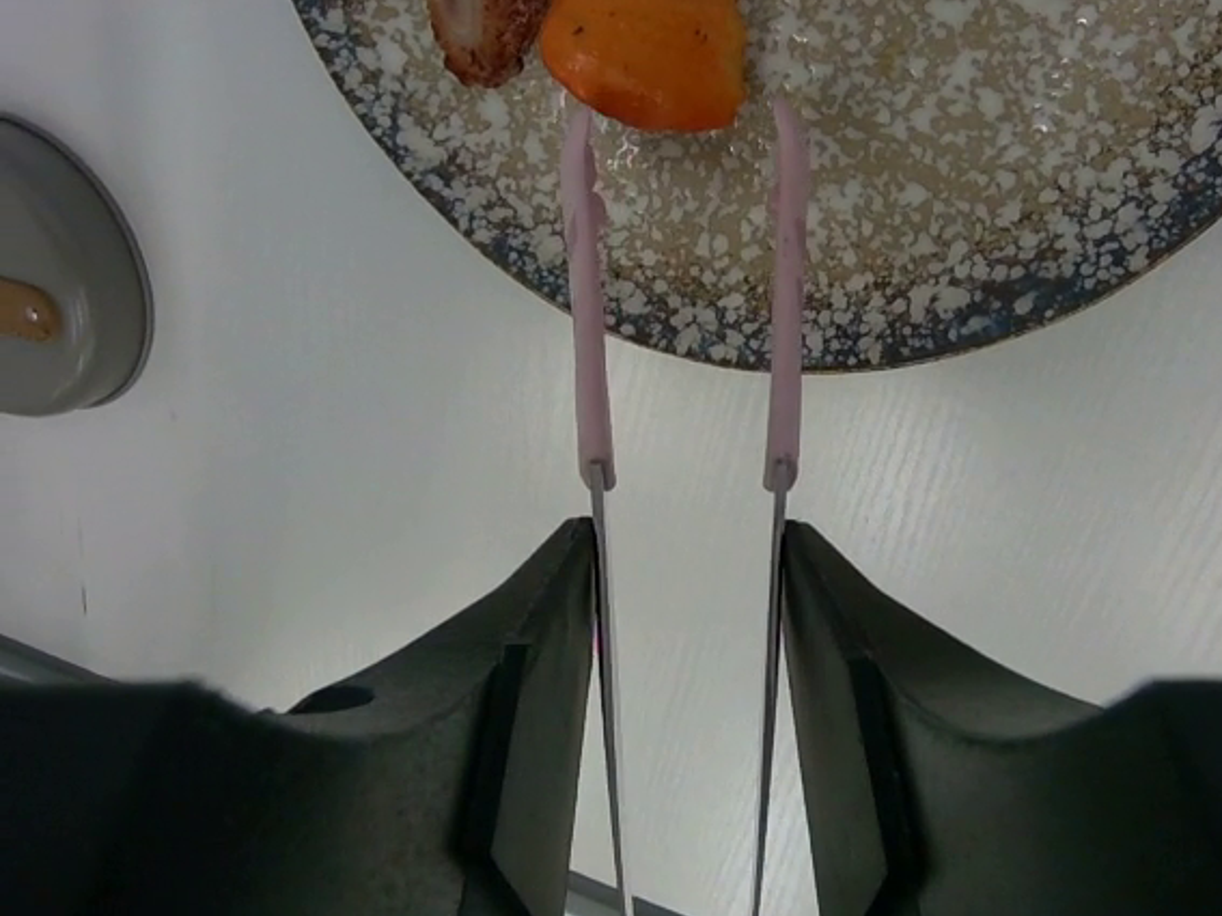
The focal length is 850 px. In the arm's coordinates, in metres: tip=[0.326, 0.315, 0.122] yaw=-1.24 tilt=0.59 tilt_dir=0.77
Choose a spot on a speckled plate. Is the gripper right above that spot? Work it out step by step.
Speckled plate: at (1042, 93)
Spot straight below the gripper: (790, 385)
Offset right in the image ≈ 0.058 m
Offset up in the image ≈ 0.076 m
Image right, in the arm's axes = (cos(yaw), sin(yaw)) = (cos(-1.24), sin(-1.24)) = (0.325, -0.946)
Image up, in the arm's axes = (-sin(yaw), cos(yaw)) = (0.946, 0.325)
Move = offset right × image right + offset up × image up = 0.058 × (0.325, -0.946) + 0.076 × (0.946, 0.325) = (0.091, -0.030) m
Goal = tip + move = (0.326, 0.315) + (0.091, -0.030) = (0.417, 0.285) m
Length of the move = √(0.091² + (-0.030)²) = 0.096 m
Lined up (within 0.02 m)? 0.096 ≥ 0.02, so no
